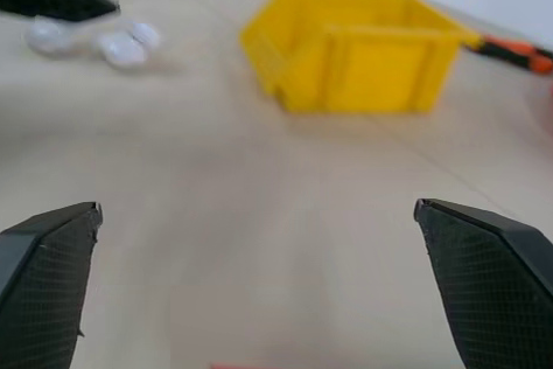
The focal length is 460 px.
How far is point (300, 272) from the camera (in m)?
0.27
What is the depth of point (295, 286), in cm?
25.7
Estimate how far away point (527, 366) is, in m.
0.07
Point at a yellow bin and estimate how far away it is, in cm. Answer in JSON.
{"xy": [342, 51], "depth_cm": 38.8}
